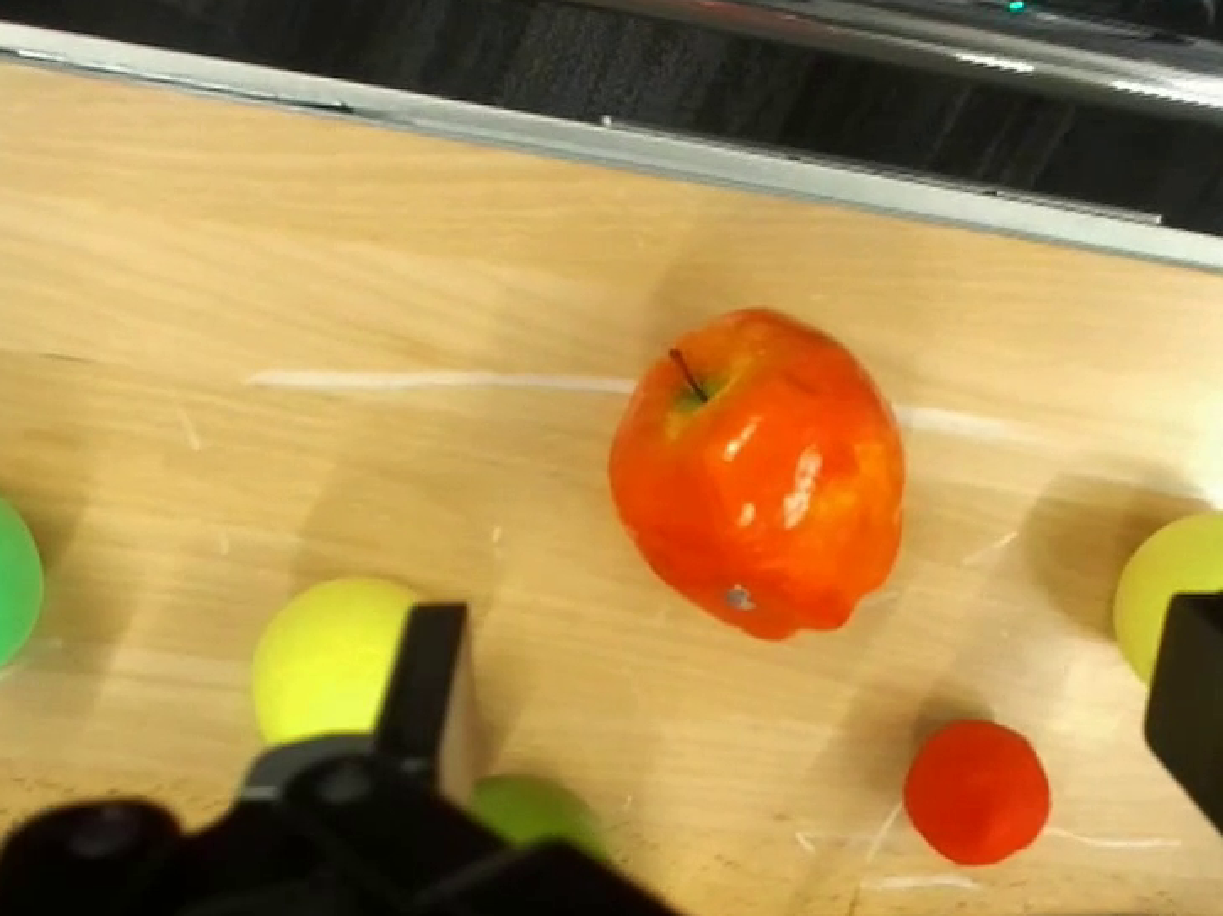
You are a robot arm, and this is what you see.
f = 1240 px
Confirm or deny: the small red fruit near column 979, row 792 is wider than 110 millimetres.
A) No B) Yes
A
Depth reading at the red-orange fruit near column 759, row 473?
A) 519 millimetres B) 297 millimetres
B
